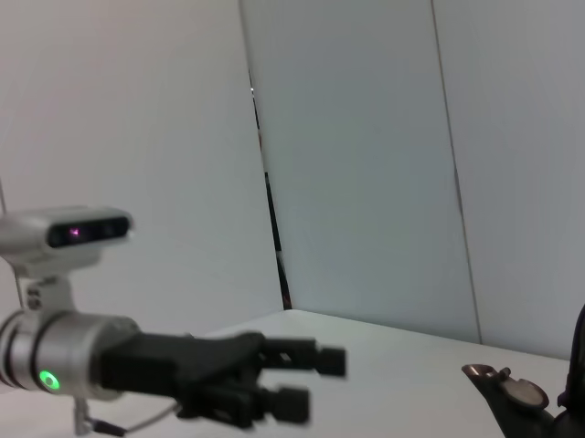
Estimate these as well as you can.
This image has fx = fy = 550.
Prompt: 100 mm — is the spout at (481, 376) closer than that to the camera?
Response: No.

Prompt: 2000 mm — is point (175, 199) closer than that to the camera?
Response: Yes.

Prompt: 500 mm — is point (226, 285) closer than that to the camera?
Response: No.

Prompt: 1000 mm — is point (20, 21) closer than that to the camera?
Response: Yes.

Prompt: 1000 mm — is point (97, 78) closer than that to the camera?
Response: Yes.

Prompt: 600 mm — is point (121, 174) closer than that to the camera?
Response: No.

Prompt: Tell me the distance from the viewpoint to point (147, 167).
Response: Roughly 847 mm.

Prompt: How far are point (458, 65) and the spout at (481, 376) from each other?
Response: Roughly 406 mm.

